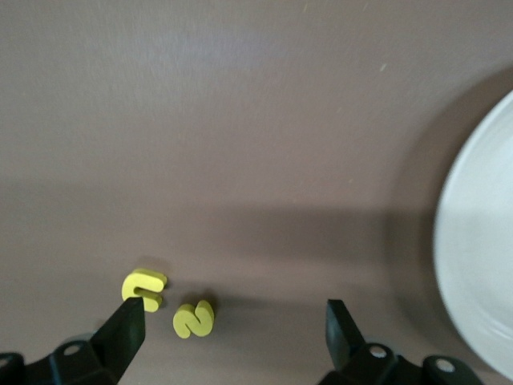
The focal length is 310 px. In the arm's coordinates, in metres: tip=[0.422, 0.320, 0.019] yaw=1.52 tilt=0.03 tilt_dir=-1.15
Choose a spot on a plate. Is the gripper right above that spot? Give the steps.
Plate: at (474, 214)
Where the gripper would land: (242, 282)
Error right in the picture ≈ 0.137 m
Error up in the picture ≈ 0.044 m
Picture right, in the arm's axes = (cos(yaw), sin(yaw)) = (cos(1.52), sin(1.52)) = (0.051, 0.999)
Picture up, in the arm's axes = (-sin(yaw), cos(yaw)) = (-0.999, 0.051)
Move = error right · picture right + error up · picture up = 0.137 · (0.051, 0.999) + 0.044 · (-0.999, 0.051) = (-0.037, 0.139) m
Goal = tip + move = (0.422, 0.320) + (-0.037, 0.139) = (0.385, 0.459) m
Distance to move = √((-0.037)² + 0.139²) = 0.144 m
Lined up (within 0.02 m)? 0.144 ≥ 0.02, so no
